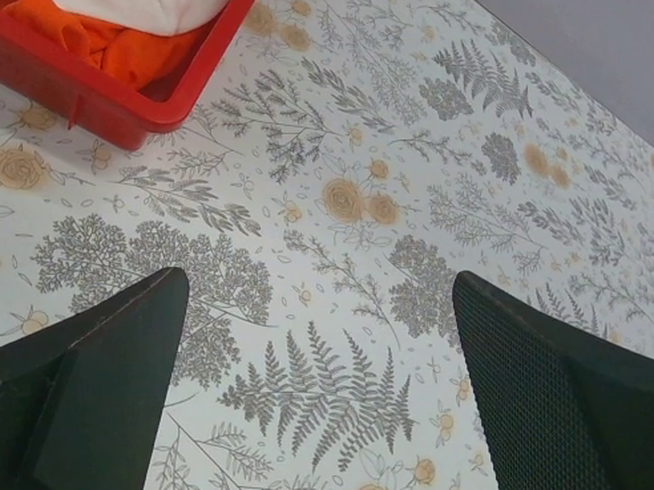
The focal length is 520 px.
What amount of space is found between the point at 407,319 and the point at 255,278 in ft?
0.449

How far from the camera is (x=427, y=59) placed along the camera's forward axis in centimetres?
55.6

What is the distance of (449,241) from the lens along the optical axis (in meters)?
0.489

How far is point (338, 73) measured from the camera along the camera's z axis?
48.1cm

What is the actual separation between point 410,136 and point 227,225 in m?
0.219

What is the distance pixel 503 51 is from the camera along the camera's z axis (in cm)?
63.9

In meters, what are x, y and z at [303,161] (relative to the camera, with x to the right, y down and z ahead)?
(-0.019, -0.070, 0.430)

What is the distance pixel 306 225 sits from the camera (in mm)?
413

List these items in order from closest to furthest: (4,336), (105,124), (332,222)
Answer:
(4,336) → (105,124) → (332,222)

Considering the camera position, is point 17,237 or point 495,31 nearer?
point 17,237

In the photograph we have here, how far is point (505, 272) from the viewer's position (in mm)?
515

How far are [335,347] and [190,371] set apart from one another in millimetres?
110

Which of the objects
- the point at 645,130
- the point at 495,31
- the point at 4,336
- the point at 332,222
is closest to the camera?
the point at 4,336

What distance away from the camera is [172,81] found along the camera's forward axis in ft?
1.214

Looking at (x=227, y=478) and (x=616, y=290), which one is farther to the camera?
(x=616, y=290)

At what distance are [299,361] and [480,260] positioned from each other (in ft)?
0.722

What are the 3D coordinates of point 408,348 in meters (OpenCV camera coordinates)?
(0.066, 0.084, 0.428)

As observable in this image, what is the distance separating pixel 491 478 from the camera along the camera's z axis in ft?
1.417

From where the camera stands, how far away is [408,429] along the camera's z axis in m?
0.405

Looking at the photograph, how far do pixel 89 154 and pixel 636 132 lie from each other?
0.753 m

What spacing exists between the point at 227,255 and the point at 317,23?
25.5cm

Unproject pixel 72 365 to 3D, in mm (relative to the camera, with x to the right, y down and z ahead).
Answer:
(-41, 20, 85)

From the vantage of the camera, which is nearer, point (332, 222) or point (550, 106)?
point (332, 222)
